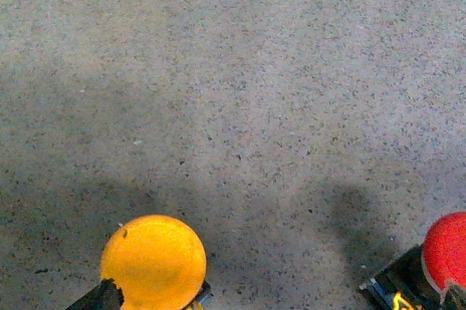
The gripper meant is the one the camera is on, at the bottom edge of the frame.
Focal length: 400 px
To line the gripper up with the yellow button, it needs to move 3.9 cm to the left.
